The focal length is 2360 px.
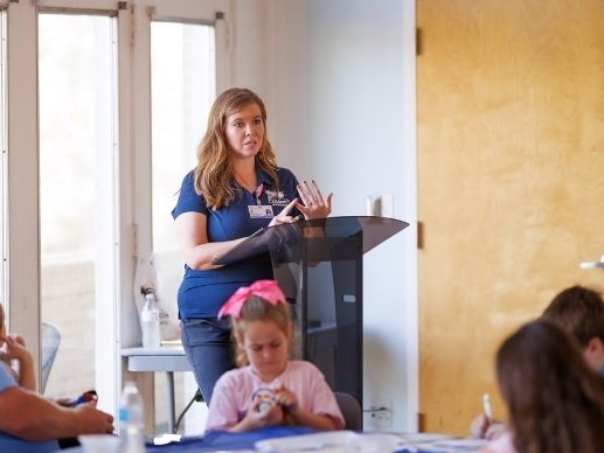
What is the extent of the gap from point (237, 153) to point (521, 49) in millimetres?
2599

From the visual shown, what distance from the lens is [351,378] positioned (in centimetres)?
844

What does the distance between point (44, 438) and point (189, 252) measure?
207cm

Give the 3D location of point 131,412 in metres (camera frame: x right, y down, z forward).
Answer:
(-0.41, 0.45, 5.64)

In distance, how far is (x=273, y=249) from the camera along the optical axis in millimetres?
7925

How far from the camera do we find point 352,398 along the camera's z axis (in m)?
6.93

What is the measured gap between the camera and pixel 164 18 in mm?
10074

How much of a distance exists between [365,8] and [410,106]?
51cm

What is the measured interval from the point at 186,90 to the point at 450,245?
4.58 ft

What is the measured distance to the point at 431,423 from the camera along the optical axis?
10807mm

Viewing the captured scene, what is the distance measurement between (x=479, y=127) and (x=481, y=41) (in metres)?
0.39

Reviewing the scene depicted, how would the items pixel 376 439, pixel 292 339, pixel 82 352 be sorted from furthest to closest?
pixel 82 352, pixel 292 339, pixel 376 439

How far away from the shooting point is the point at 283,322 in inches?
256

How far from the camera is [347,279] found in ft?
26.5

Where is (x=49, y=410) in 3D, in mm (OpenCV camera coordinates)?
(-653, 476, 6089)

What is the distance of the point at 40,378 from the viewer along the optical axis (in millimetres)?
9151

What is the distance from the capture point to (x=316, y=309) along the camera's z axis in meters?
7.96

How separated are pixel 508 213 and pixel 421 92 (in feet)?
2.23

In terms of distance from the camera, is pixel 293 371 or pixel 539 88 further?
pixel 539 88

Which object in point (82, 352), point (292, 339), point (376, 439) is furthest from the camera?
point (82, 352)

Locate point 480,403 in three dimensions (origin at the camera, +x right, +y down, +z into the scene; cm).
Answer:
(81, 80, 1068)

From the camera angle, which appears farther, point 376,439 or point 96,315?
point 96,315

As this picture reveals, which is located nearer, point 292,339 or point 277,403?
point 277,403
